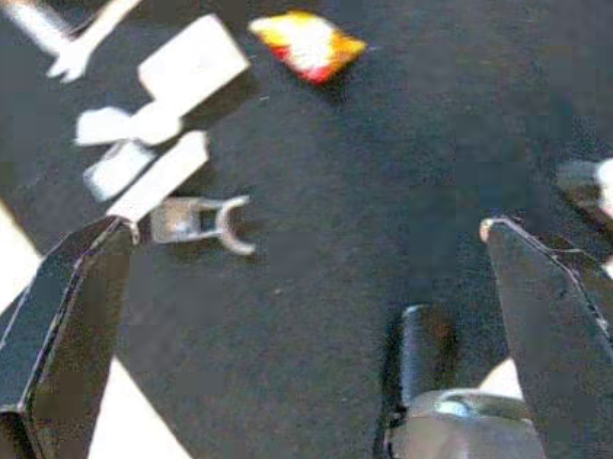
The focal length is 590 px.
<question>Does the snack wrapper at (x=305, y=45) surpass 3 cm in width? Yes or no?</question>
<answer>Yes.</answer>
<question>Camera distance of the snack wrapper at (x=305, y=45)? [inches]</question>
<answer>It's roughly 26.8 in from the lens.</answer>
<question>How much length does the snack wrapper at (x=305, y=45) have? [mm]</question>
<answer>About 120 mm, I think.</answer>
